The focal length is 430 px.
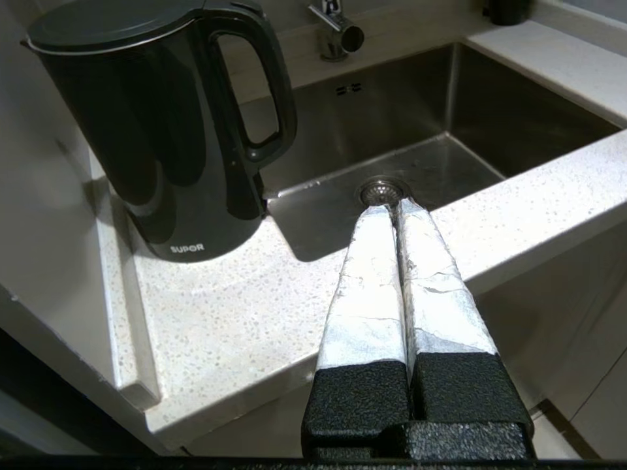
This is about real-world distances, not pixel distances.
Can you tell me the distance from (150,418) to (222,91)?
0.932 ft

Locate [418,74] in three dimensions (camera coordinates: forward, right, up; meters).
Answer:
(0.826, 0.211, 0.318)

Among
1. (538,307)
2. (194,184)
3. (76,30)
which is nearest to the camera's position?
(76,30)

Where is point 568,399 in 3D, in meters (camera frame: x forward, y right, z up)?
(0.901, 0.581, -0.375)

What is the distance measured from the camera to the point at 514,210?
1.486 ft

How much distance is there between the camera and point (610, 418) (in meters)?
0.804

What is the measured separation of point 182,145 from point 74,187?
0.496 feet

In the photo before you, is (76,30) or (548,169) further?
(548,169)

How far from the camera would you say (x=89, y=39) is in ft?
1.043

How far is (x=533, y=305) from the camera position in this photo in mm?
547

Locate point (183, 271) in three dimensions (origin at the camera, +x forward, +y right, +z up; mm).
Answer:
(462, -135, -39)

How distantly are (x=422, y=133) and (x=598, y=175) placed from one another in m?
0.490

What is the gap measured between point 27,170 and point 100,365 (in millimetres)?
166

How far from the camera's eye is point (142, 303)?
1.446 ft

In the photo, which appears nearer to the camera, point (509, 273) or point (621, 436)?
point (509, 273)

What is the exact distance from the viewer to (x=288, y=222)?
805mm

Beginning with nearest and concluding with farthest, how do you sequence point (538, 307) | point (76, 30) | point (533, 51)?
point (76, 30) < point (538, 307) < point (533, 51)

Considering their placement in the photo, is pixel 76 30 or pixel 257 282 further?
pixel 257 282

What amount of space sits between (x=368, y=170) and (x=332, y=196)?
11.0 cm

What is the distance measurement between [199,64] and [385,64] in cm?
51.4

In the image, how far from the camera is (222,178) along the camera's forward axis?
16.69 inches

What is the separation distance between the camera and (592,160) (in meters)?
0.489

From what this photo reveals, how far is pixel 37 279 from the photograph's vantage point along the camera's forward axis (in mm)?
297
